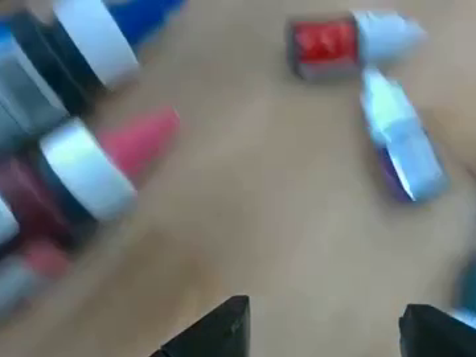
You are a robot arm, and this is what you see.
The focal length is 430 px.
(1) Which way should the wrist camera pan, left or right, to push the white cap at [93, 179] out of the image soonest?
[a] right
[b] left
Solution: [a] right
(2) If I slice the image with a vertical cut through the gripper, which piece, right or left, would not contain the white cap at [93, 179]?
[a] left
[b] right
Solution: [b] right
